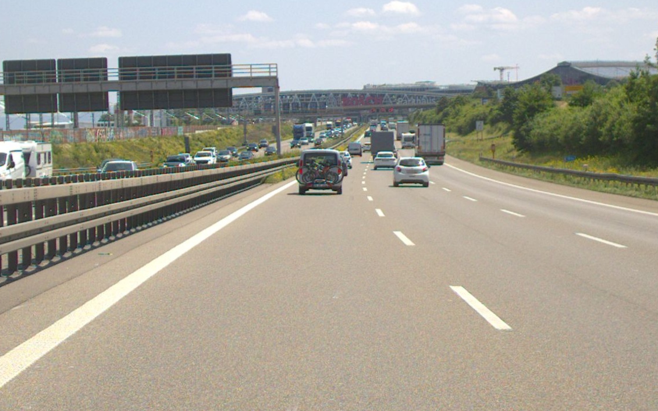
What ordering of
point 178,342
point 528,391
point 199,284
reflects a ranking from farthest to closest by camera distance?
1. point 199,284
2. point 178,342
3. point 528,391

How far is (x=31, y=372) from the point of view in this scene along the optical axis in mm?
13932

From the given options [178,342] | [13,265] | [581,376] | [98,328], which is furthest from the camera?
[13,265]

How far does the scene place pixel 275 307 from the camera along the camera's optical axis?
20.2m

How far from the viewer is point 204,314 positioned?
1917 centimetres

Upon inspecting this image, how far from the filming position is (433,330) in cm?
1764

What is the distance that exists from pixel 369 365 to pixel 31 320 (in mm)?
4846

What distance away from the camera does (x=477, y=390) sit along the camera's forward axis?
13.1 meters

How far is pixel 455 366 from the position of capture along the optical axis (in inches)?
573

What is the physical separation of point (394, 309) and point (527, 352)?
4.00 metres

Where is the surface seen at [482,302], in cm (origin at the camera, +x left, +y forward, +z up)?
(-161, 2102, -102)

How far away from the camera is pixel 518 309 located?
19.7 meters

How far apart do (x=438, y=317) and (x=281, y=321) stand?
152 cm

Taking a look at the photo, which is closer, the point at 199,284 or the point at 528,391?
the point at 528,391

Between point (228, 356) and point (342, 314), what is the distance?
14.2 ft

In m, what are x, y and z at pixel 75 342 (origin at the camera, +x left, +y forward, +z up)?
(2.06, 16.22, -1.10)

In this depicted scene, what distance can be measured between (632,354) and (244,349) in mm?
3016

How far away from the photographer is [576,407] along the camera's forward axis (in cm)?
1221

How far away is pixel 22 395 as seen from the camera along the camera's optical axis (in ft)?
41.2

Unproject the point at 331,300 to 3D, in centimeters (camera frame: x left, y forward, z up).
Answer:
(-3, 2113, -101)

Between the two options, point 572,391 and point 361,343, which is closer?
point 572,391

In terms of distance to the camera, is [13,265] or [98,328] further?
[13,265]

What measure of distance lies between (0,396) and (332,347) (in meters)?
4.01
